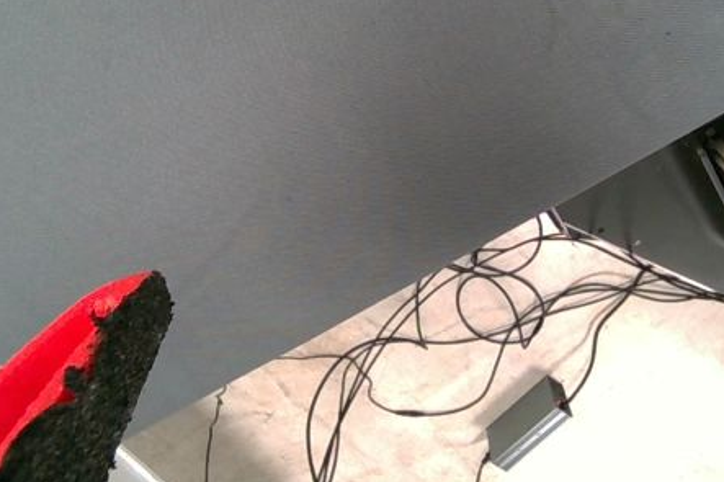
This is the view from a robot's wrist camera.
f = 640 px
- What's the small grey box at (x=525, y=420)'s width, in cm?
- 10.0 centimeters.
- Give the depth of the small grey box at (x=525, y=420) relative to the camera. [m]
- 1.411 meters.
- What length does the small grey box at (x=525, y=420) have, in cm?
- 24.7 centimeters.
